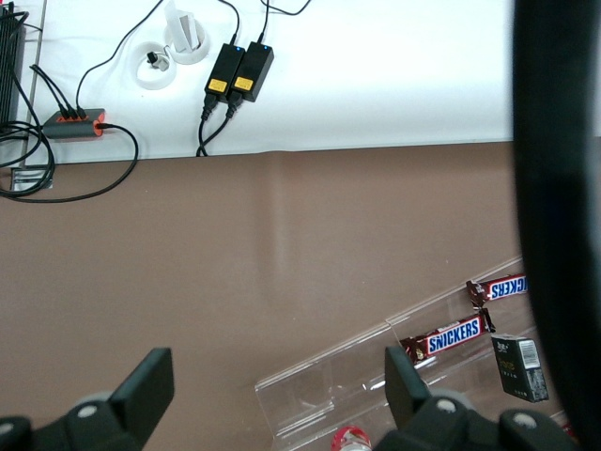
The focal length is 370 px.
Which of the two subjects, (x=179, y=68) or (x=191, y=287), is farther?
(x=179, y=68)

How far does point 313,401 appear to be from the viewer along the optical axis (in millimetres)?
543

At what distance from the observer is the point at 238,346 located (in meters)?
0.564

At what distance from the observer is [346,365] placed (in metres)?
0.554

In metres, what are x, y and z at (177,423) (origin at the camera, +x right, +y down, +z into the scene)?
(-0.187, 0.290, 0.542)

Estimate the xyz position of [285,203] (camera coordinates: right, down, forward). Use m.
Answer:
(-0.036, -0.033, 0.631)

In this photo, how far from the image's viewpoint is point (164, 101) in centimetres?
67.1

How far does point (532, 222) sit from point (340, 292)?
0.286m

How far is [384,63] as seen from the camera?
696mm

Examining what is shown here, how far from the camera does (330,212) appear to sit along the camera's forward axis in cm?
62.6

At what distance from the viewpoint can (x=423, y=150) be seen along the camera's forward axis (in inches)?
26.54

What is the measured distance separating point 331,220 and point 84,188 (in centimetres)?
42.8

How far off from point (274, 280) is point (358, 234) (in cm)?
15.5

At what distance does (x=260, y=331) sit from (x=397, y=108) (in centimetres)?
45.6

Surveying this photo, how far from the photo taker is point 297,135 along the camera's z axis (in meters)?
0.672

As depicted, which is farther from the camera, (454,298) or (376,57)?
(376,57)

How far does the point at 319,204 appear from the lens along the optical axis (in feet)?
2.072

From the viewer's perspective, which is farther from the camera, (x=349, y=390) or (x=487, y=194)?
(x=487, y=194)

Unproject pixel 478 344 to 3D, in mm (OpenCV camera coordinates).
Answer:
(249, 176, 543)

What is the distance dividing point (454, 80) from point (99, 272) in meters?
0.695

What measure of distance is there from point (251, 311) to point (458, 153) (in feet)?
1.483
